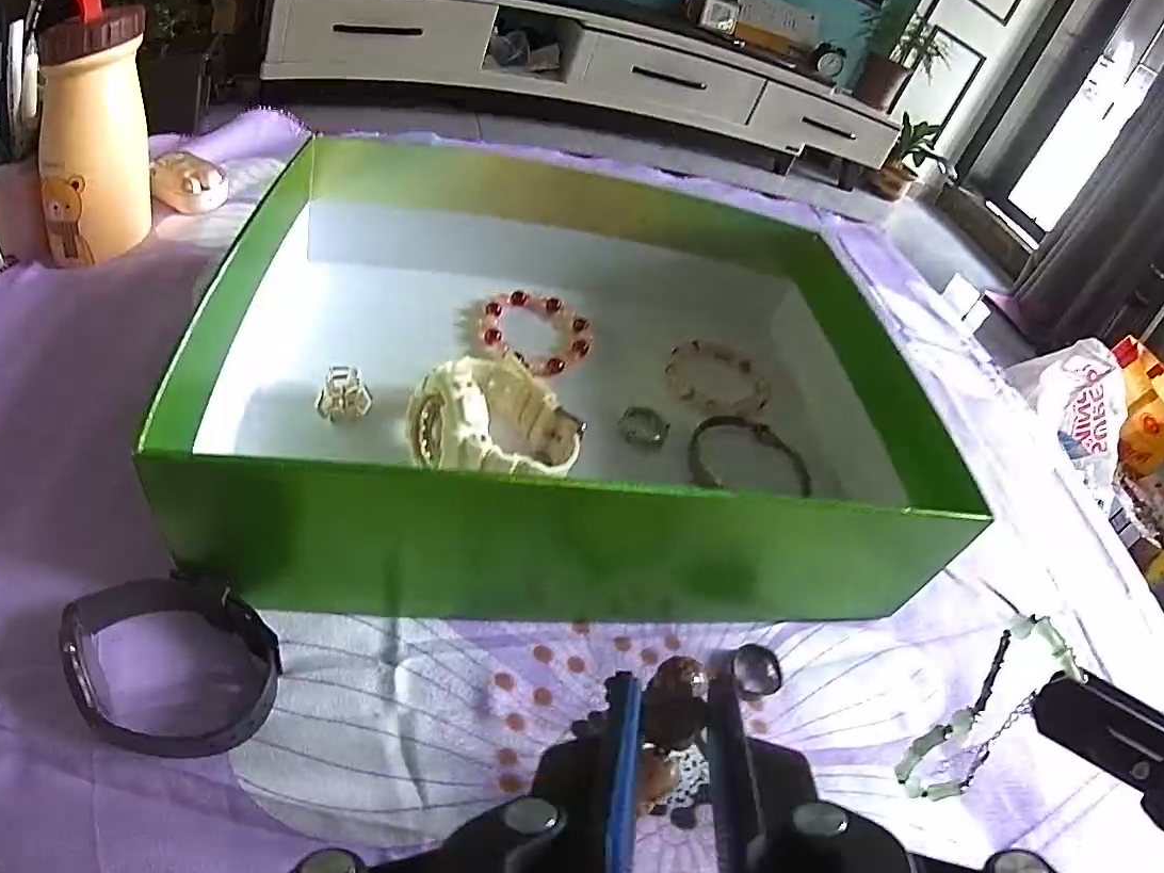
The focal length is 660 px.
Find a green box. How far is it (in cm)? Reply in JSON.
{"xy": [359, 251], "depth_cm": 28.8}
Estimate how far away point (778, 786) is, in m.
0.088
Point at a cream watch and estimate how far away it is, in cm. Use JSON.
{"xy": [466, 395], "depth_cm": 20.8}
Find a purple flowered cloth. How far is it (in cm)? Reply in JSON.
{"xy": [389, 746], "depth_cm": 17.4}
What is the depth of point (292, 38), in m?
1.091
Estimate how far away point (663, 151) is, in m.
1.730
